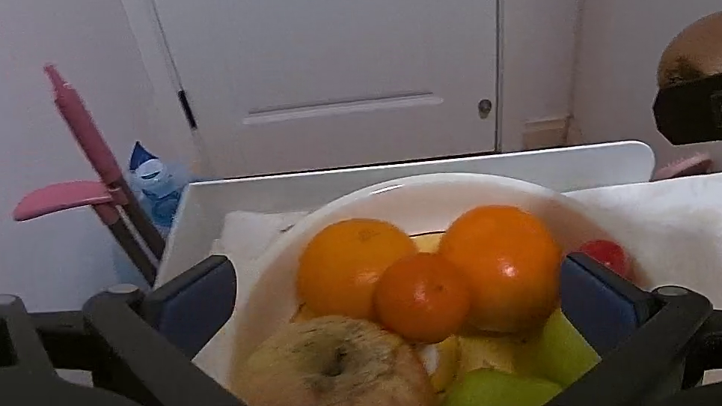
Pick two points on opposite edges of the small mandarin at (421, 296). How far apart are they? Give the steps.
Real size ≈ 3.8 cm
Edges: (383, 273), (464, 322)
Size in pixels = √((464 − 383)² + (322 − 273)²) = 95 px
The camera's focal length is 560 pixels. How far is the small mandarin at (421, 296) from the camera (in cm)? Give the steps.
Depth = focal length × real size / size in pixels = 560 × 3.8 / 95 = 22.4 cm
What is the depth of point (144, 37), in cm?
117.8
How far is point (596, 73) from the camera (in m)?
1.17
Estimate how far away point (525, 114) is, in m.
1.40
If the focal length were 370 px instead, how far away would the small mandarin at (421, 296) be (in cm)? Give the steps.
Depth = focal length × real size / size in pixels = 370 × 3.8 / 95 = 14.8 cm
